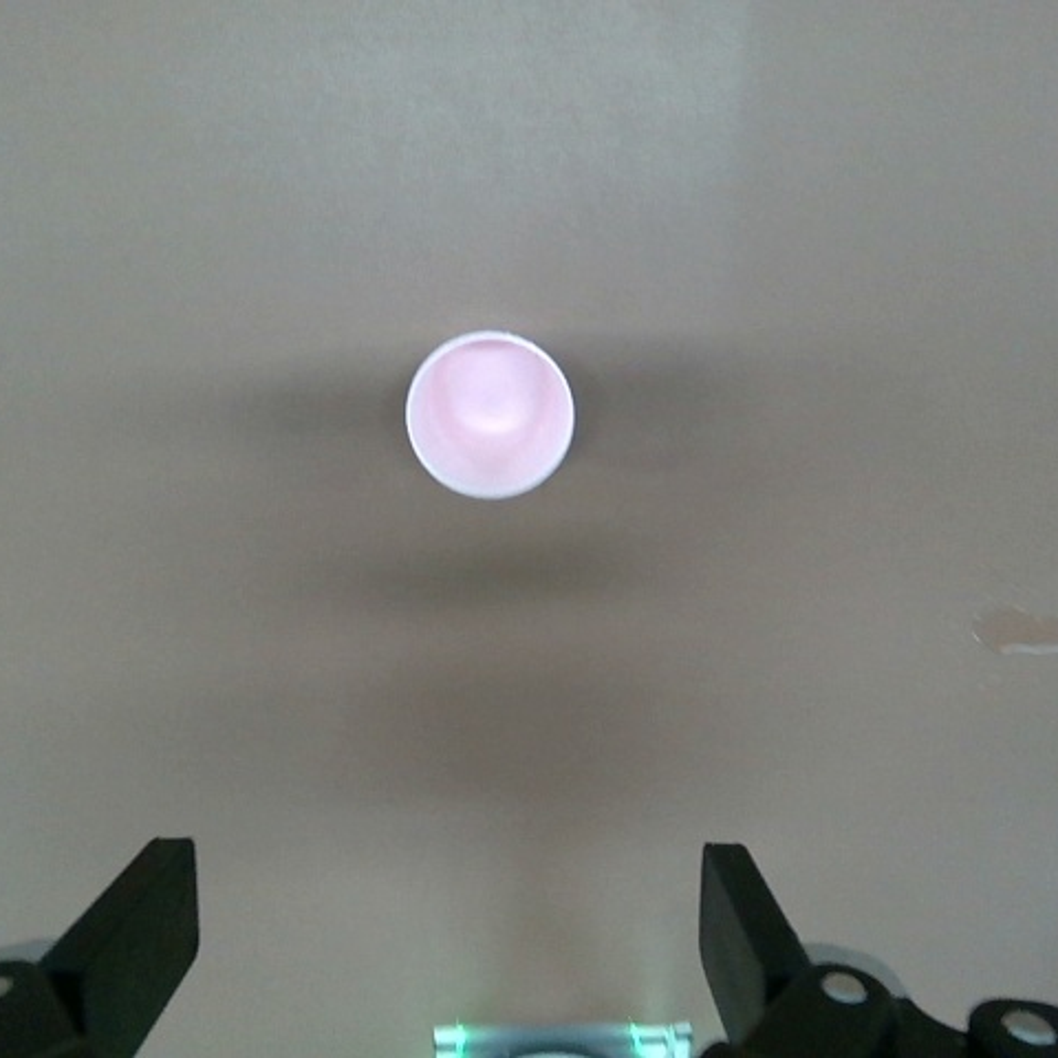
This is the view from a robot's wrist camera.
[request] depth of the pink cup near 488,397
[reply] Estimated at 43.3 centimeters.
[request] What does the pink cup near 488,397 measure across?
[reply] Something like 7.8 centimeters.
